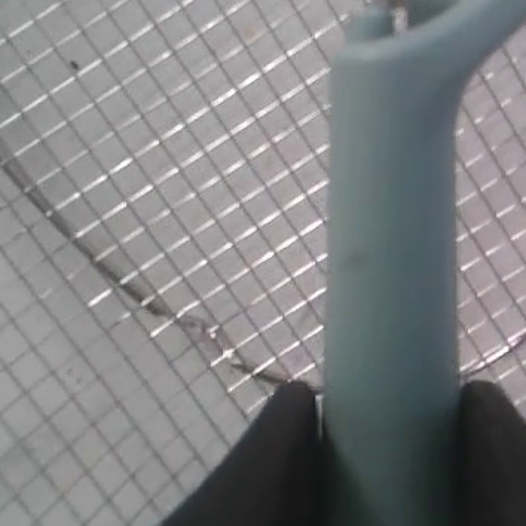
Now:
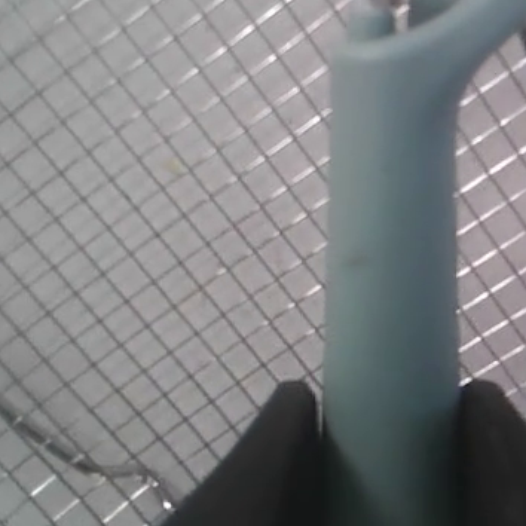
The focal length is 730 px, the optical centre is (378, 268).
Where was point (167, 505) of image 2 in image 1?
[228, 354]
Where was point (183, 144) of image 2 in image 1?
[268, 8]
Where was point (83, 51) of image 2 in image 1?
out of view
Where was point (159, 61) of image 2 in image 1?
out of view
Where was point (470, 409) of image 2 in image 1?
on the gripper
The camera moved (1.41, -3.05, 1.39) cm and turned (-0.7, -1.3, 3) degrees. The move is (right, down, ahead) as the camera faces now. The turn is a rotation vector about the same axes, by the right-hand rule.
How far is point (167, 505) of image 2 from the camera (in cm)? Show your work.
Same point in image 1: (228, 354)
Lens distortion: small
With the camera's turn undone = (228, 354) rotated by (0.7, 1.3, -3) degrees = (250, 352)
Shift in y = 352 - 505 = -153 px
Pixels from centre = 352 - 268 = 84 px
Depth = (focal length * move down - pixels from centre * move ahead) / shift = (730 * (-3.05) - 84 * 1.39) / (-153) = (-2226.5 - 116.76) / (-153) = -2343.26 / (-153) = 15.3 cm
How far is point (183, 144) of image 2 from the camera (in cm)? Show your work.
Same point in image 1: (268, 8)
Lens distortion: small
With the camera's turn undone = (268, 8) rotated by (0.7, 1.3, -3) degrees = (271, 5)
Shift in y = 5 - 144 = -139 px
Pixels from centre = 5 - 268 = -263 px
Depth = (focal length * move down - pixels from centre * move ahead) / shift = (730 * (-3.05) - (-263) * 1.39) / (-139) = (-2226.5 - (-365.57)) / (-139) = -1860.93 / (-139) = 13.4 cm
